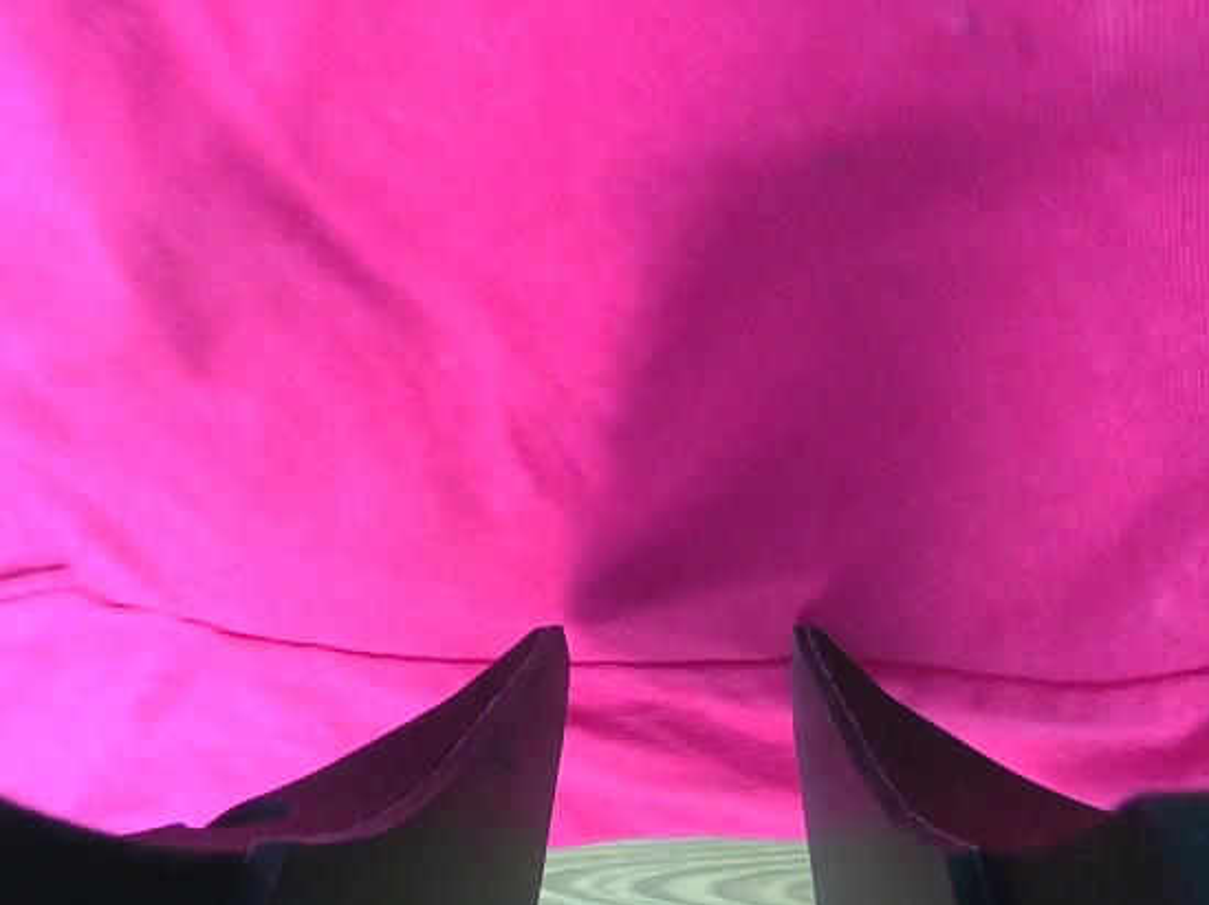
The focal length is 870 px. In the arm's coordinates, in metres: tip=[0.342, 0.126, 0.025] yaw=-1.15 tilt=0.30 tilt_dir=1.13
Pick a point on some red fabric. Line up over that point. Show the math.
Red fabric: pixel (961, 335)
Where the gripper would land: (682, 627)
Offset right in the image ≈ 0.039 m
Offset up in the image ≈ 0.057 m
Image right, in the arm's axes = (cos(yaw), sin(yaw)) = (cos(-1.15), sin(-1.15)) = (0.408, -0.913)
Image up, in the arm's axes = (-sin(yaw), cos(yaw)) = (0.913, 0.408)
Move = offset right × image right + offset up × image up = 0.039 × (0.408, -0.913) + 0.057 × (0.913, 0.408) = (0.068, -0.012) m
Target = tip + move = (0.342, 0.126) + (0.068, -0.012) = (0.410, 0.114) m
Length of the move = √(0.068² + (-0.012)²) = 0.069 m
Lined up before moving (within 0.02 m)? 0.069 ≥ 0.02, so no
